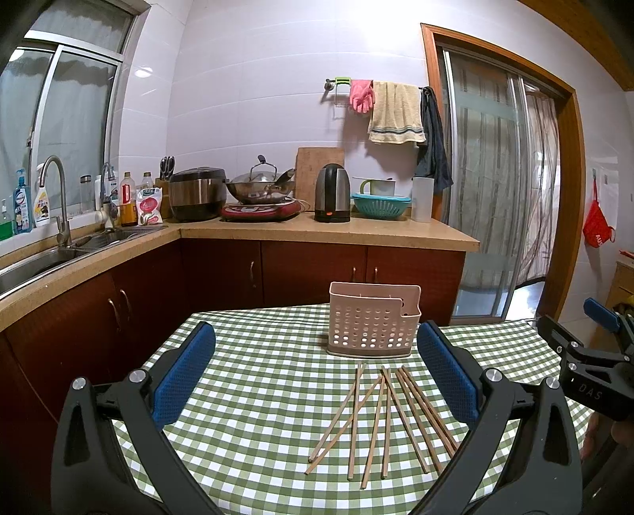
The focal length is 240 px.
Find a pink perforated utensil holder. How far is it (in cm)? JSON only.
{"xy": [373, 319], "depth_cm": 44.7}
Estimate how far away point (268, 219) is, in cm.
94.8
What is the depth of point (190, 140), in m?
1.309
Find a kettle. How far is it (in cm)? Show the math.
Position in the image: (333, 183)
Edge pixels: (315, 192), (350, 192)
Size in pixels = 350 - 315 = 35 px
Physical size ≈ 14.0 cm
Distance = focal length * physical size / size in pixels = 240 * 14.0 / 35 = 96.0 cm
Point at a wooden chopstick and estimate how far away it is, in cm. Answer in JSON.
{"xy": [311, 458], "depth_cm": 25.2}
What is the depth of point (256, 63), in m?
1.128
